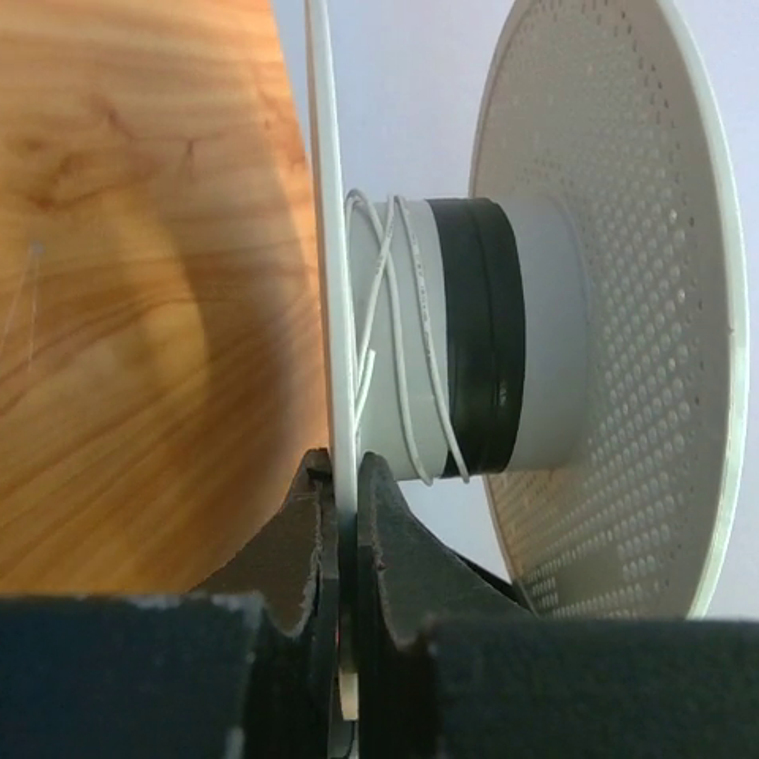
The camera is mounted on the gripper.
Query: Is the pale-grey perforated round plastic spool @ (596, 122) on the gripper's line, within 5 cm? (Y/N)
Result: N
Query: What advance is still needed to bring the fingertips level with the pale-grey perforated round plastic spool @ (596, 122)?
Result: about 7.4 cm
